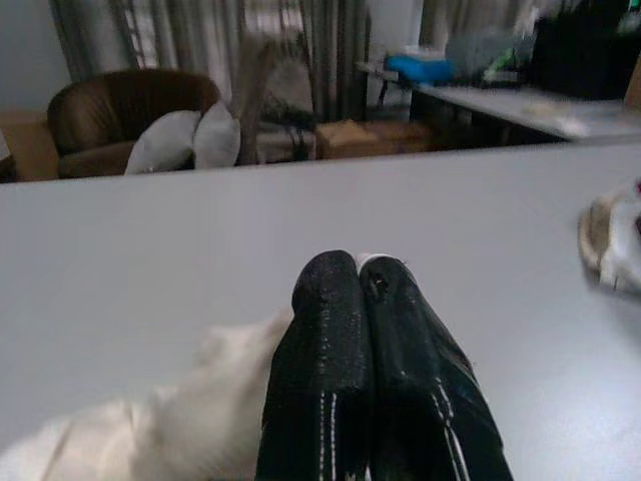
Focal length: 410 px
When pixel (571, 413) and pixel (591, 238) are compared by camera distance, the farther is pixel (591, 238).
From where the picture was taken, pixel (544, 392) is about 26 cm away.
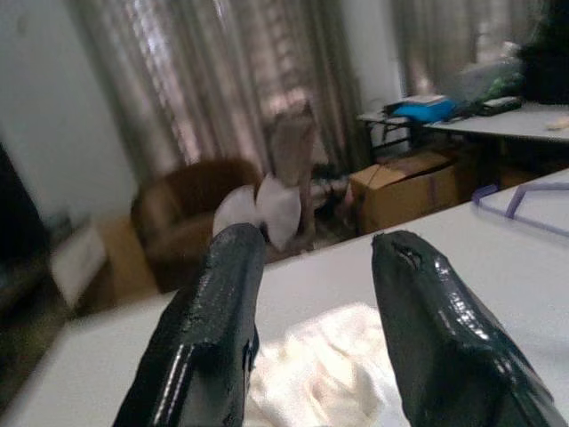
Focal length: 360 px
When pixel (288, 343) and pixel (359, 385) are compared by camera distance, the farther is pixel (288, 343).
From where the picture was taken, pixel (298, 358) is about 42 cm away.
